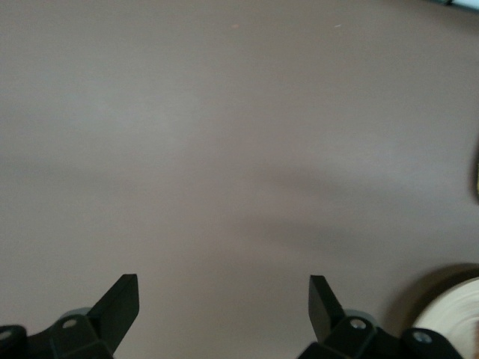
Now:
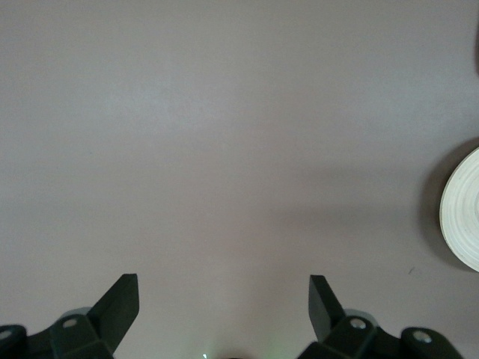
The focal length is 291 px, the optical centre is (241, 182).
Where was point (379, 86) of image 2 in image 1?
[358, 183]
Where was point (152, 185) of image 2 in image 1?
[51, 252]
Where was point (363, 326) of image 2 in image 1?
on the gripper
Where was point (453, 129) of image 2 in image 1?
[434, 249]
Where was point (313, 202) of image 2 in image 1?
[257, 307]
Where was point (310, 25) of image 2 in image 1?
[290, 94]
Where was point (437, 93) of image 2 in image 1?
[423, 204]
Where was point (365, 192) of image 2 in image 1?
hidden
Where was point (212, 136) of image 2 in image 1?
[142, 205]
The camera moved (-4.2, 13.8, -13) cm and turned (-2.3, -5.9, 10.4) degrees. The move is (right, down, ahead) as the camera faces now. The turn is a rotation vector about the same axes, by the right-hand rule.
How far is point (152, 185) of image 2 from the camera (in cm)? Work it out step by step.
Match in image 1: (51, 252)
Lens distortion: small
With the camera's turn undone = (51, 252) rotated by (2.3, 5.9, -10.4) degrees = (106, 265)
Shift in y = 265 - 185 = 80 px
Pixels from centre = 265 - 182 = 83 px
Depth = (focal length * move down - pixels from centre * move ahead) / shift = (291 * 13.8 - 83 * (-13)) / 80 = (4015.8 - (-1079)) / 80 = 5094.8 / 80 = 63.7 cm
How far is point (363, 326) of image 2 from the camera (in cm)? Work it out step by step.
Match in image 1: it moves with the camera, so can't triangulate
Depth: about 10.2 cm
